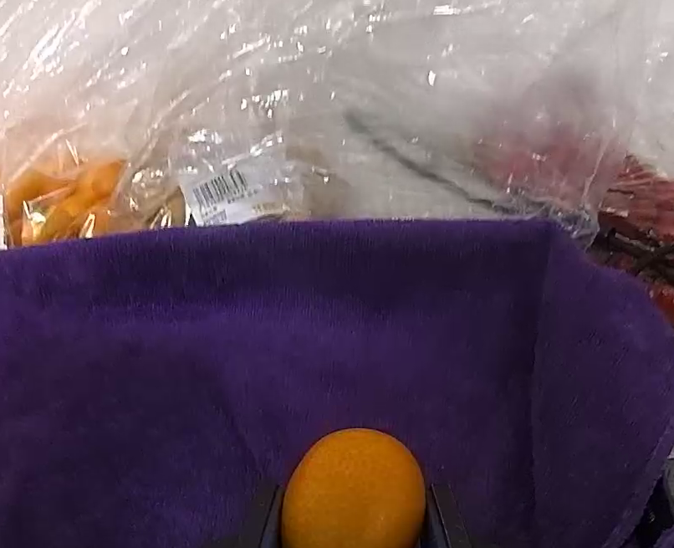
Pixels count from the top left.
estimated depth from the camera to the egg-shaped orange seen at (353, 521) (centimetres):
9.2
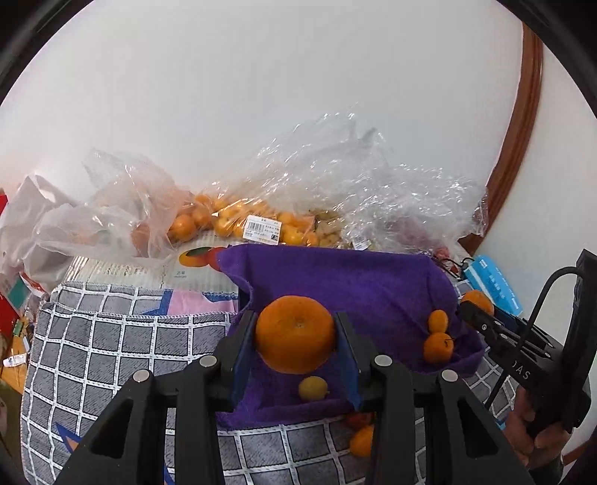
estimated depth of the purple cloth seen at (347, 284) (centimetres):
32.2
